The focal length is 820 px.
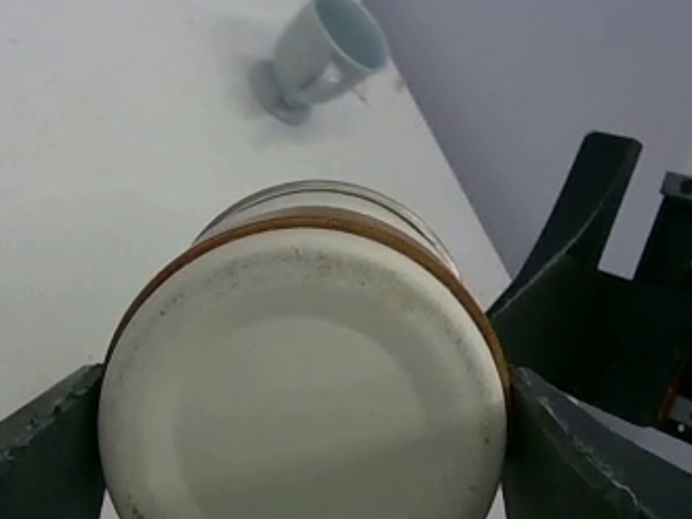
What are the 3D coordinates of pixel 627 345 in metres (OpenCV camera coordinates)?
(0.102, 0.031, 0.297)

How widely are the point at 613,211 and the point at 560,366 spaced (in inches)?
2.39

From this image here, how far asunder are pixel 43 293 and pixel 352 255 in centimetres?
38.3

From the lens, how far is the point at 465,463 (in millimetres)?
135

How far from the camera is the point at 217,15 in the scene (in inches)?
28.21

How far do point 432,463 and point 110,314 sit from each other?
39.5 centimetres

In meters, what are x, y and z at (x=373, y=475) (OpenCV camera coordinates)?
(0.005, 0.036, 0.135)

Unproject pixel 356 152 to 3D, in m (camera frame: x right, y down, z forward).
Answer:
(0.010, -0.099, 0.766)

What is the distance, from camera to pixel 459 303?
5.33 inches

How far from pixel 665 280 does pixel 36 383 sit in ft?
1.07

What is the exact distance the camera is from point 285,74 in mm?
688

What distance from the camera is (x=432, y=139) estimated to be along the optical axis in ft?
2.88

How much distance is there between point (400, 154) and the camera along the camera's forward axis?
0.82 m

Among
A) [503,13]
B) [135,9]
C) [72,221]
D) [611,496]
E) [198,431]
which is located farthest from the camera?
[503,13]

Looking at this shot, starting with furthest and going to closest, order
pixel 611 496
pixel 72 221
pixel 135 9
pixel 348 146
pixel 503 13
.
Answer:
pixel 503 13 → pixel 348 146 → pixel 135 9 → pixel 72 221 → pixel 611 496

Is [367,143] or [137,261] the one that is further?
[367,143]

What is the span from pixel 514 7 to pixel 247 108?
13.96 inches

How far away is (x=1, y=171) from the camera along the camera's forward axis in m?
0.49

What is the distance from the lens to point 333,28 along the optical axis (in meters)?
0.69

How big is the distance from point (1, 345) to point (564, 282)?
0.30 metres

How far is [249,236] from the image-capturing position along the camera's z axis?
0.14 metres

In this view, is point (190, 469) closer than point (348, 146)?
Yes
